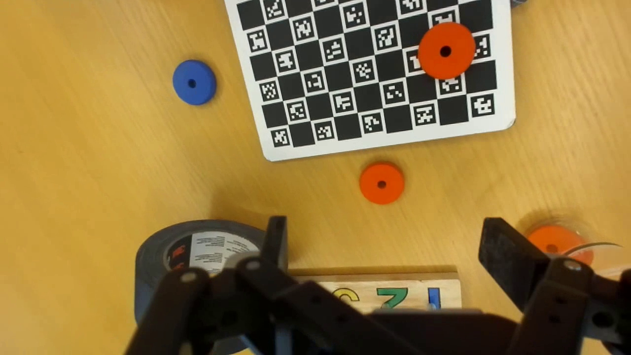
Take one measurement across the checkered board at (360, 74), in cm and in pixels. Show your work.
Physical size ≈ 20.2 cm
Endpoints: (245, 80), (512, 67)
Apparent size = √((512 − 245)² + (80 − 67)²) = 267 px
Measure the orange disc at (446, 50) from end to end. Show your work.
Physical size ≈ 3.7 cm
Endpoints: (436, 26), (457, 76)
Apparent size = √((457 − 436)² + (76 − 26)²) = 54 px
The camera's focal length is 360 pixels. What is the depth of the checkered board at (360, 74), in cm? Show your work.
Depth = focal length × physical size / apparent size = 360 × 20.2 / 267 = 27.2 cm
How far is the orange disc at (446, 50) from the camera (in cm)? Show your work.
Depth = focal length × physical size / apparent size = 360 × 3.7 / 54 = 24.7 cm
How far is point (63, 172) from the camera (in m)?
0.39
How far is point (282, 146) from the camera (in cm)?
31.5
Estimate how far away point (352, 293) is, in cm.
34.4
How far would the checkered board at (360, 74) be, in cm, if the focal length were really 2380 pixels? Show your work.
Depth = focal length × physical size / apparent size = 2380 × 20.2 / 267 = 180.1 cm
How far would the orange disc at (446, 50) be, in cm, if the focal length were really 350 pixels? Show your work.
Depth = focal length × physical size / apparent size = 350 × 3.7 / 54 = 24.0 cm
